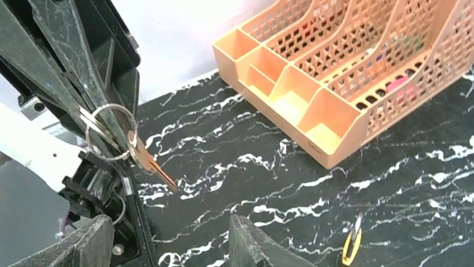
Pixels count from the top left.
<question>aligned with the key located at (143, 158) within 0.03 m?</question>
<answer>Yes.</answer>
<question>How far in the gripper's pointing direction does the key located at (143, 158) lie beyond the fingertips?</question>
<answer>0.030 m.</answer>
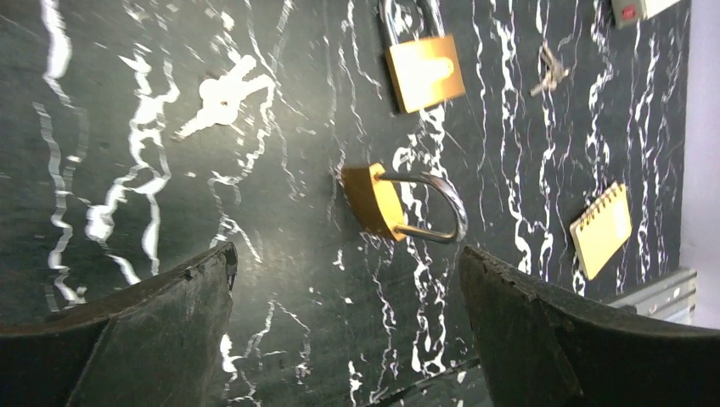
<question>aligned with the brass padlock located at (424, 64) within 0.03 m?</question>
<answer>No.</answer>
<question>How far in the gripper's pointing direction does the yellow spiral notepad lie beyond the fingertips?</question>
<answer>0.181 m.</answer>
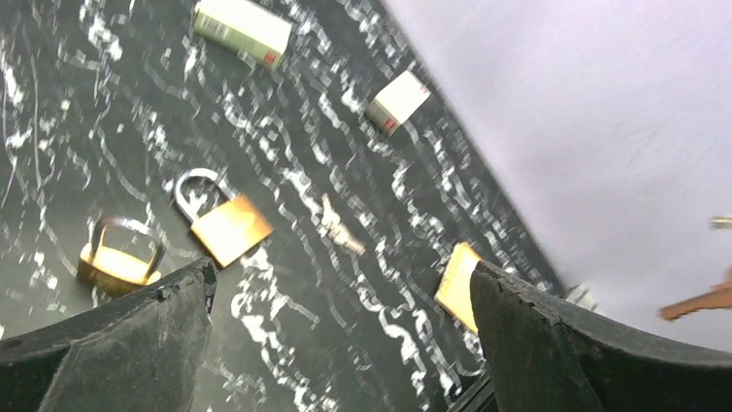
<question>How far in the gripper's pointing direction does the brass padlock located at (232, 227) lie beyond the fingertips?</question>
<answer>0.173 m.</answer>
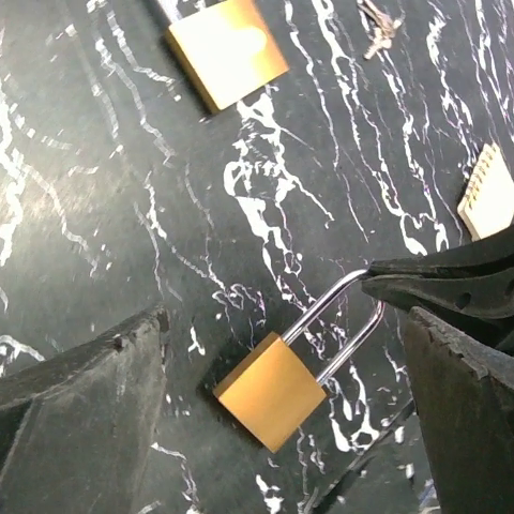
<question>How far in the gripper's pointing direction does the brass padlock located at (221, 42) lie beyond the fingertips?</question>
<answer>0.179 m.</answer>
